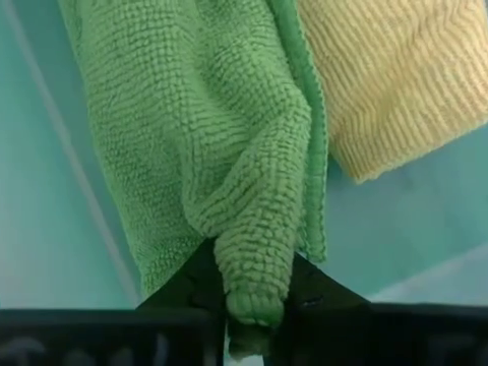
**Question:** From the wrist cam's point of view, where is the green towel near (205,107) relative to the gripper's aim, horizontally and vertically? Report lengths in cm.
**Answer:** 0.9 left, 4.3 up

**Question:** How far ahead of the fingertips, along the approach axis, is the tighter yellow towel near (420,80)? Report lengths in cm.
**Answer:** 1.9

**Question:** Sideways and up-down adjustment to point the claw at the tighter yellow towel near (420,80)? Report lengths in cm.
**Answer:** 6.3 right, 5.0 up

